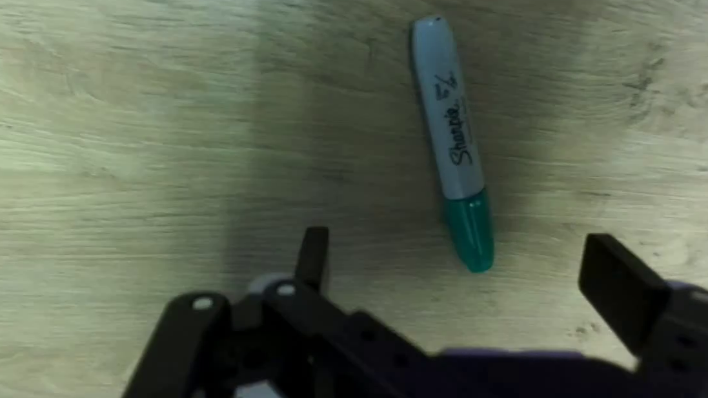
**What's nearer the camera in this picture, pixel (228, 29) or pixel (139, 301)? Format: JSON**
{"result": "pixel (228, 29)"}

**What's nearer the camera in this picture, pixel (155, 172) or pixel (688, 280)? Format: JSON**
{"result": "pixel (155, 172)"}

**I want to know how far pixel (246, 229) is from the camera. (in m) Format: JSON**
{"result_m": 0.25}

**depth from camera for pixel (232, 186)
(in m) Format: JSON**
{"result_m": 0.23}

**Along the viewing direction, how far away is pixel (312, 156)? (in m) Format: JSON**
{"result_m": 0.23}

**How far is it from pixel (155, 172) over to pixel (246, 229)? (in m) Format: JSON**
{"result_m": 0.05}

